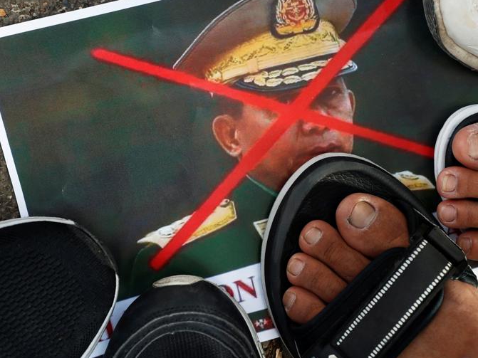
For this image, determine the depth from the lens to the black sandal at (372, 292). 489mm.
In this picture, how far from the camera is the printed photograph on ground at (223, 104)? 527mm.
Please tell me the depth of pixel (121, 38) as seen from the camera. 521mm.
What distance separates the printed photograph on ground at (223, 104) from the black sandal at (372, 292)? 183mm.
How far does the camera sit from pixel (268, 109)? 530mm.
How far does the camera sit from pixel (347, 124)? 538mm.
